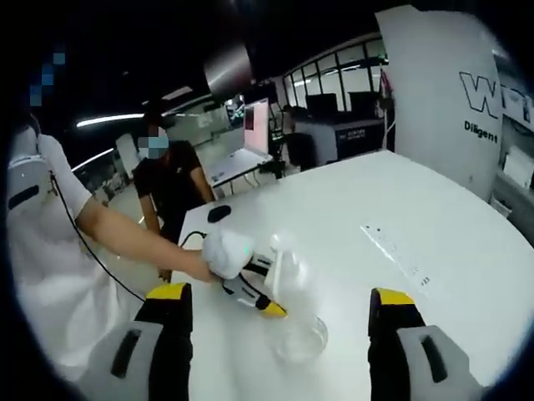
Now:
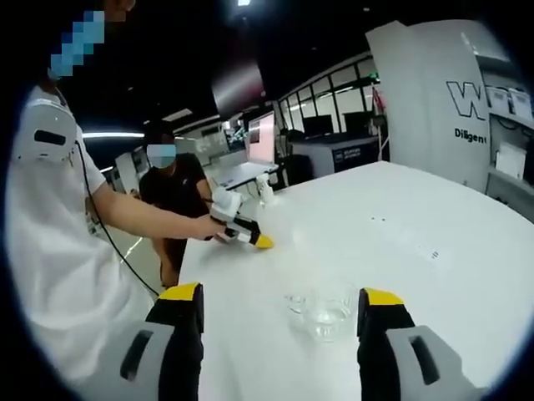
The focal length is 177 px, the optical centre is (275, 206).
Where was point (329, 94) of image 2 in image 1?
[335, 72]
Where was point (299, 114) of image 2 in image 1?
[304, 91]
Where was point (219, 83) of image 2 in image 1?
[210, 68]
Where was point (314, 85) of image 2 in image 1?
[319, 62]
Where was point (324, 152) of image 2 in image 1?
[327, 132]
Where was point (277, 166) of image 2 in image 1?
[271, 157]
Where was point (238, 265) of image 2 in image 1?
hidden
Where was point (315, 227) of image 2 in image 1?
[305, 233]
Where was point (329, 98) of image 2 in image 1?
[335, 76]
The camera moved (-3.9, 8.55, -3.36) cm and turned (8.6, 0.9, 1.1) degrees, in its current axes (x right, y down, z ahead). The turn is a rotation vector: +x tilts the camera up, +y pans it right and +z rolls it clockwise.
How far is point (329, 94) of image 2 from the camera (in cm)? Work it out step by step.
Match in image 1: (335, 72)
Lens distortion: too large to triangulate
Depth ≈ 359.0 cm
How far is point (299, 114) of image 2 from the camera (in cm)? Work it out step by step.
Match in image 1: (304, 91)
Lens distortion: too large to triangulate
Depth ≈ 464.5 cm
